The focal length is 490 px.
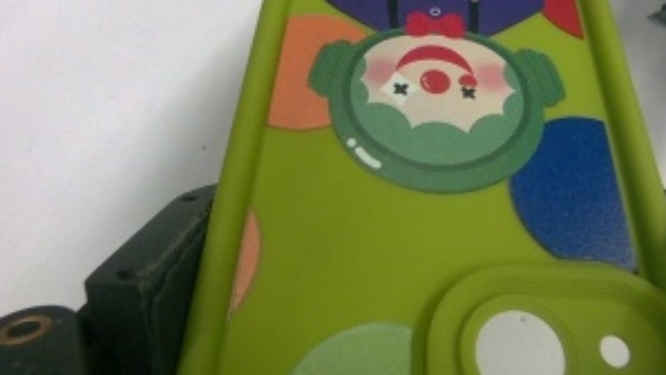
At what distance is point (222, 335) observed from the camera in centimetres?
6.8

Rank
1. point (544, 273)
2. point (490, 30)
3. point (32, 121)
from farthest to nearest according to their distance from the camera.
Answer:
1. point (32, 121)
2. point (490, 30)
3. point (544, 273)

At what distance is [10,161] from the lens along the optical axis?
0.578ft

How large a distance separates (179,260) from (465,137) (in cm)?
4.6

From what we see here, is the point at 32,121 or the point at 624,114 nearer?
the point at 624,114

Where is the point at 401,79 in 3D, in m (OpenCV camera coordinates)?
(0.012, -0.019, 0.082)

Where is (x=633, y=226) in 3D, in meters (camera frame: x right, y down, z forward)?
(0.045, 0.006, 0.068)

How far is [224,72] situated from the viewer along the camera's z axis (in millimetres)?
192

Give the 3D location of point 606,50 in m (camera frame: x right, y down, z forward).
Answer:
(0.049, -0.025, 0.082)

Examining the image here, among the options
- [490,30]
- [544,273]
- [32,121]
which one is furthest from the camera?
[32,121]

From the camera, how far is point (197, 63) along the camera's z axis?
0.634 ft

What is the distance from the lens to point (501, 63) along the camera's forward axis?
3.27 inches

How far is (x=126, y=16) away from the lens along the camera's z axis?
0.663 feet

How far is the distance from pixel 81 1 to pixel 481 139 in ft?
0.632

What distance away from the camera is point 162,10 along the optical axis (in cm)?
20.4

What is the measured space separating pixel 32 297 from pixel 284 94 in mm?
123

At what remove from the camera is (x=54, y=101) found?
0.609ft

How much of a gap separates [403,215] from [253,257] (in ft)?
0.074

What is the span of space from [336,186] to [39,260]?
13.0 cm

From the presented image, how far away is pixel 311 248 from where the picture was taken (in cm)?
7.1

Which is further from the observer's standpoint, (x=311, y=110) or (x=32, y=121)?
(x=32, y=121)
